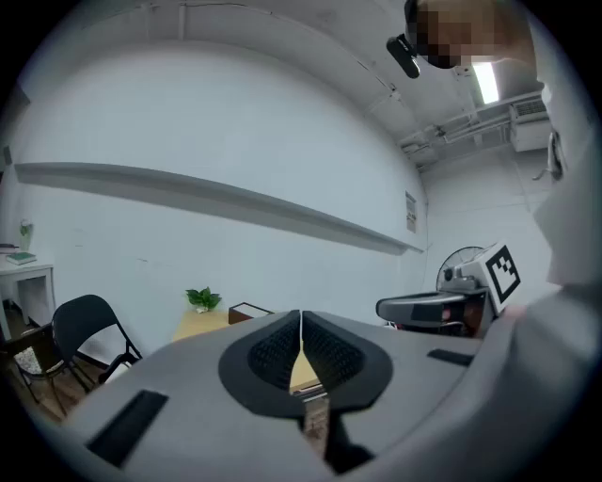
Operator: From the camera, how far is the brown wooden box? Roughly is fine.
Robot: 670 mm.
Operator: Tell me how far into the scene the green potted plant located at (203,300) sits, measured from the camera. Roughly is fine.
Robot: 705 mm.
